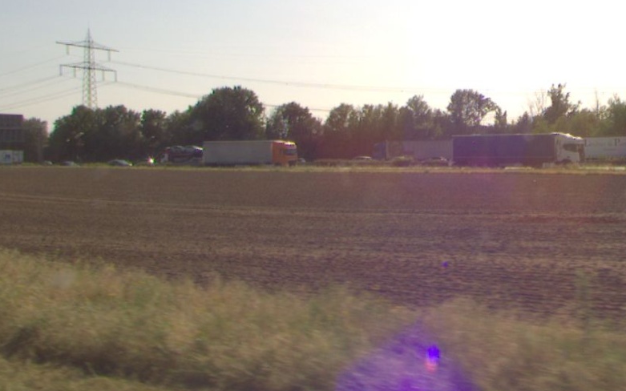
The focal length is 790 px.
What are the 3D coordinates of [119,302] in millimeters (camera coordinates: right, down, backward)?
(-1817, 987, -8186)

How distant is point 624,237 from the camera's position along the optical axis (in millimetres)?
16301

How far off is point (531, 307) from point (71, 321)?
5091 millimetres

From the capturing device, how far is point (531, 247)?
15.1 m

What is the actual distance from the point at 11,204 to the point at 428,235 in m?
26.7

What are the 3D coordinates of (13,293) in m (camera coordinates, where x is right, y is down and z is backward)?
(-2.88, 0.92, -8.51)

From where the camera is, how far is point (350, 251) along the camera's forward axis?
16402 millimetres

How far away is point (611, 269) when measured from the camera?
11648 millimetres

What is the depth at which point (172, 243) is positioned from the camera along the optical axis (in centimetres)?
2058

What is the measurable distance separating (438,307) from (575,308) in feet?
5.54

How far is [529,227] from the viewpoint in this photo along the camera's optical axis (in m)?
20.2

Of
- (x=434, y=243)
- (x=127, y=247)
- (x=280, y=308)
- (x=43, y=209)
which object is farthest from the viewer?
(x=43, y=209)

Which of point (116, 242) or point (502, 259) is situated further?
point (116, 242)

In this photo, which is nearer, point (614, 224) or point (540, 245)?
point (540, 245)

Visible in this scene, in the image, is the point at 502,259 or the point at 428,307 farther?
the point at 502,259

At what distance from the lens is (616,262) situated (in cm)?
1241

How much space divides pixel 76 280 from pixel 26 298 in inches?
62.7

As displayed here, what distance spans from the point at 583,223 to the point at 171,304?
16.0 metres

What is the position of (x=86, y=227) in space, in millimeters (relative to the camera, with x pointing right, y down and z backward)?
(-6951, 962, -26765)

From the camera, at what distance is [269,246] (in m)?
18.3

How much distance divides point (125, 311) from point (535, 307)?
4.73 meters

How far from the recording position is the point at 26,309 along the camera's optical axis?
8.07m

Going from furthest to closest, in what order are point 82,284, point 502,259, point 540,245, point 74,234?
point 74,234, point 540,245, point 502,259, point 82,284
